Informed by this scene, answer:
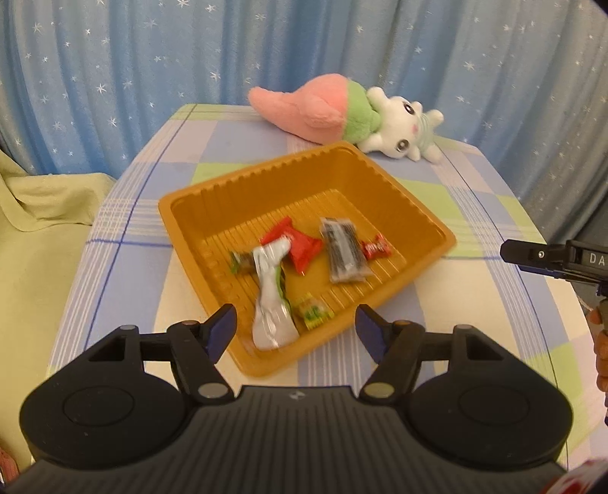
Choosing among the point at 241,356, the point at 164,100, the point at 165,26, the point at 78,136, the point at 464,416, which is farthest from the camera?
the point at 78,136

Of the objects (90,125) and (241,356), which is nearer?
(241,356)

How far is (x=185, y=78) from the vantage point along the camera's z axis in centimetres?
59.7

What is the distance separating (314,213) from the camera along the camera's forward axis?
38.3 cm

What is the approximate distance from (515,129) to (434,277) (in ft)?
2.61

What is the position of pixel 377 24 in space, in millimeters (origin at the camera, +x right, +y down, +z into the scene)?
(175, -472, 466)

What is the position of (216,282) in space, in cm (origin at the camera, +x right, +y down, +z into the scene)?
(-8.7, 4.5, 29.7)

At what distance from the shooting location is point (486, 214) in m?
0.45

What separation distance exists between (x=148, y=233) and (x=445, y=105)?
30.09 inches

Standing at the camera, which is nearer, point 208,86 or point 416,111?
point 416,111

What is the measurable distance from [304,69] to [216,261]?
0.60m

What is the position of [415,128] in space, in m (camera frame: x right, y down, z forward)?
(0.226, -0.215, 0.476)

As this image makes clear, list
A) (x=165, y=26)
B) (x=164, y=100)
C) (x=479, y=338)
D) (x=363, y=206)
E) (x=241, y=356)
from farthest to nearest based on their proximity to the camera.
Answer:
(x=164, y=100), (x=165, y=26), (x=363, y=206), (x=241, y=356), (x=479, y=338)

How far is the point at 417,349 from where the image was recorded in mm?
79

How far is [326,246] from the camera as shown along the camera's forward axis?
1.101 feet

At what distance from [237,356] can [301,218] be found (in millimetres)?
221

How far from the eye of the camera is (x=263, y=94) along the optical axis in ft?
1.65

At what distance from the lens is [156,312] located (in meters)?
0.27

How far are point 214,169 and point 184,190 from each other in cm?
14.9

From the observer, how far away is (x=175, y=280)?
295 mm

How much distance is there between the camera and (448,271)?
35.0 centimetres

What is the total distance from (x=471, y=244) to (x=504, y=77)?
2.113ft

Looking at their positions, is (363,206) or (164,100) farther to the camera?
(164,100)
